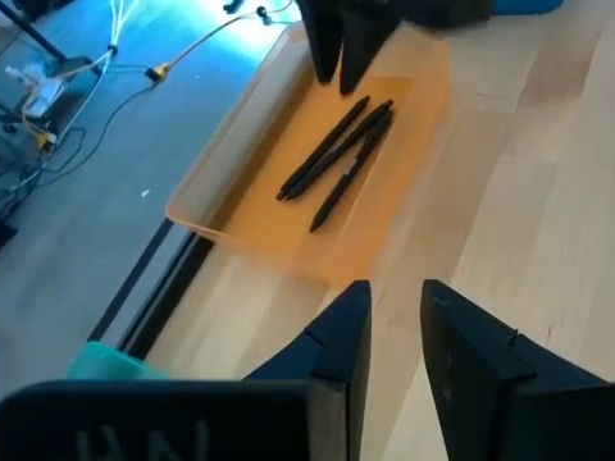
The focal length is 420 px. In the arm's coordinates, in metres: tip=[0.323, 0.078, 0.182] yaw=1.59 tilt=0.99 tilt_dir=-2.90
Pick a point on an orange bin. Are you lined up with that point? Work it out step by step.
Orange bin: pixel (238, 218)
Where the gripper would land if lowered vertically: (474, 430)
Gap right in the picture ≈ -0.202 m
Gap up in the picture ≈ 0.208 m
Picture right, in the arm's axes = (cos(yaw), sin(yaw)) = (cos(1.59), sin(1.59)) = (-0.019, 1.000)
Picture up, in the arm's axes = (-sin(yaw), cos(yaw)) = (-1.000, -0.019)
Move = gap right × picture right + gap up × picture up = -0.202 × (-0.019, 1.000) + 0.208 × (-1.000, -0.019) = (-0.204, -0.206) m
Goal = tip + move = (0.323, 0.078) + (-0.204, -0.206) = (0.119, -0.128) m
Distance to move = √((-0.204)² + (-0.206)²) = 0.290 m
Lined up (within 0.02 m)? 0.290 ≥ 0.02, so no
